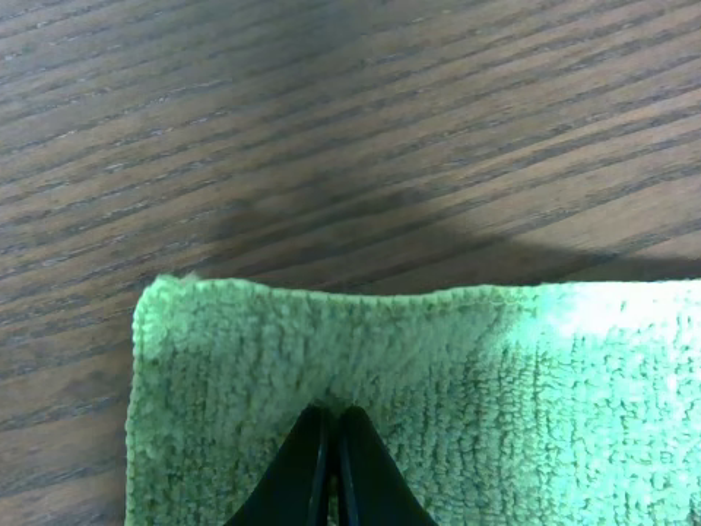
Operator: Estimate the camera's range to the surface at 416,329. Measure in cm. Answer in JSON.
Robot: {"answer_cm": 9.7}
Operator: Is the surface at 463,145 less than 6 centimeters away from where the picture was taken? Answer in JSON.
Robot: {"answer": false}
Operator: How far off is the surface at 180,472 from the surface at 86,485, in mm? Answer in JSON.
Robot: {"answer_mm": 21}
